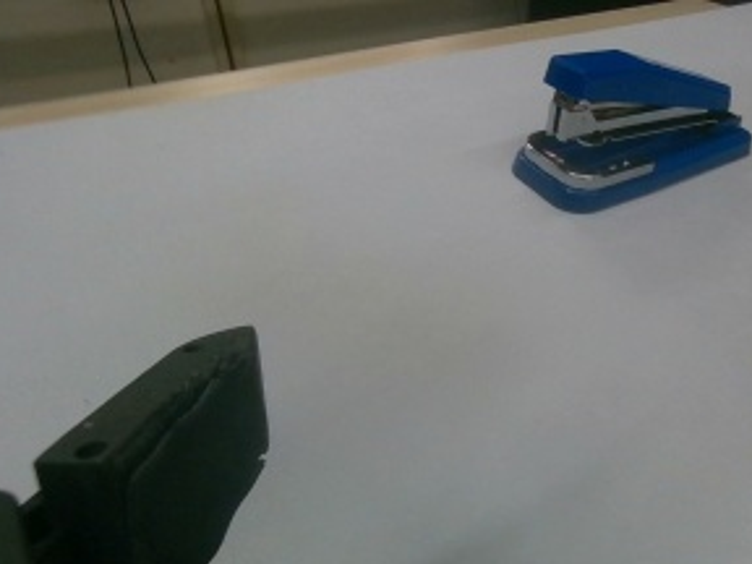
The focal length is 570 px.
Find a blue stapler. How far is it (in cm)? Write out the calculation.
Position in the image: (646, 126)
Edges: (618, 201), (659, 64)
Apparent size = √((659 - 618)² + (201 - 64)²) = 143 px
Physical size ≈ 6.6 cm
Depth = focal length × physical size / apparent size = 570 × 6.6 / 143 = 26.3 cm
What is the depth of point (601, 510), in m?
0.157
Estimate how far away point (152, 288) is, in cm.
21.8
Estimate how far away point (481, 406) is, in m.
0.183
